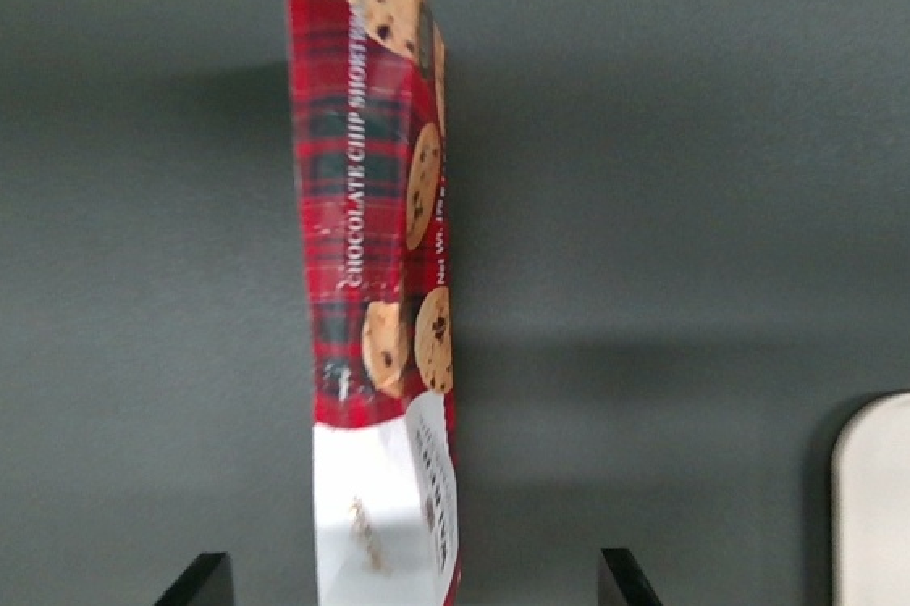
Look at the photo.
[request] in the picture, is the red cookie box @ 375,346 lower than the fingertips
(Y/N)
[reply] N
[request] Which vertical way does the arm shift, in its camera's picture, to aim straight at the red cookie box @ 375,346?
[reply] up
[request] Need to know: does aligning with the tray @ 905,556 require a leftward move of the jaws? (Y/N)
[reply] N
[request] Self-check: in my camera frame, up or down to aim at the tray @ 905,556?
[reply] down
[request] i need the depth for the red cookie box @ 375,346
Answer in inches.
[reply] 7.6
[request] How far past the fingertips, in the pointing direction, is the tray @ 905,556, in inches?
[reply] 4.4
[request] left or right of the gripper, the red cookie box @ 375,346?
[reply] left
